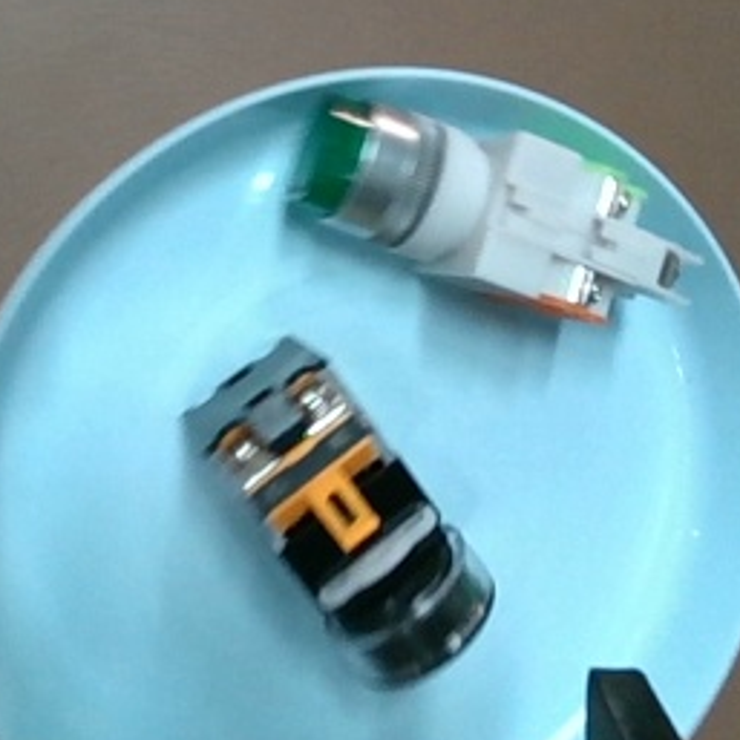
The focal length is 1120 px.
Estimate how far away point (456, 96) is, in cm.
23.2
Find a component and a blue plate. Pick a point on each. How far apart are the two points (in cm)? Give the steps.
Component: pixel (398, 583), depth ≈ 21.7 cm
Blue plate: pixel (162, 695), depth ≈ 24.2 cm
Gap across the image ≈ 5.9 cm
Depth gap = 24.2 - 21.7 = 2.5 cm
Total distance = √(gap across the image² + depth gap²) = √(5.9² + 2.5²) = 6.4 cm
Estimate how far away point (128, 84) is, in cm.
23.0
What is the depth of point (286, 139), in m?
0.235
